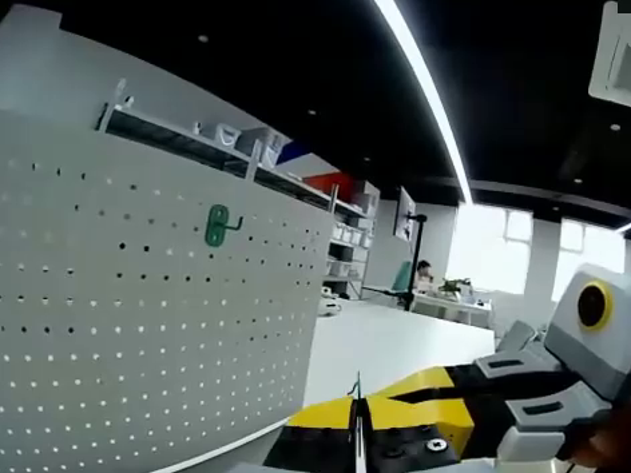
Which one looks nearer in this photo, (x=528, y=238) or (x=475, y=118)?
(x=475, y=118)

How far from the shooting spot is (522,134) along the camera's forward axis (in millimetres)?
2740

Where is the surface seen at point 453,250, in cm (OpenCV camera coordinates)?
(279.9, 25.2, 527.0)

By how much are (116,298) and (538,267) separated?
621.3 cm

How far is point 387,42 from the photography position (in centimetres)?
202.7

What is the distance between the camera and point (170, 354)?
255mm

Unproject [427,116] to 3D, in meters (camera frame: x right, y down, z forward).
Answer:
(1.326, -1.522, 3.102)

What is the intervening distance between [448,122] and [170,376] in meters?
3.12

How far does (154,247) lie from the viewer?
0.24 meters

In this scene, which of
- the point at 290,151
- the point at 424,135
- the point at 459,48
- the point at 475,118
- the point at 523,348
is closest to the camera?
the point at 523,348

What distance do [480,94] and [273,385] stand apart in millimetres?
3192

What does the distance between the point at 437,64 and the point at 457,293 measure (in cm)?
279.9

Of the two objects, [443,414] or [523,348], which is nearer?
[443,414]

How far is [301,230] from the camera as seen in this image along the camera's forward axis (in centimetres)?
40.9

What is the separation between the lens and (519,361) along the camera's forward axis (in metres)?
0.13

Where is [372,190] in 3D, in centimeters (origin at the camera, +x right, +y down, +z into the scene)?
(108.1, -90.2, 536.5)

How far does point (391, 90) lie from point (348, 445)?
326.6 cm

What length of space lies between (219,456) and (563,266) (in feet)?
20.81

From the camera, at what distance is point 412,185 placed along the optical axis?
552.7 cm

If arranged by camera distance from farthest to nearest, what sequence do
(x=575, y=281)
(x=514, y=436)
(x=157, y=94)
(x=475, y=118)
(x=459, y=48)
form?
(x=475, y=118)
(x=157, y=94)
(x=459, y=48)
(x=575, y=281)
(x=514, y=436)

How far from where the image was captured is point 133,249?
0.725ft

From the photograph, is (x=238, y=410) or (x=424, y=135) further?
(x=424, y=135)

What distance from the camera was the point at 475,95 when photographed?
95.22 inches
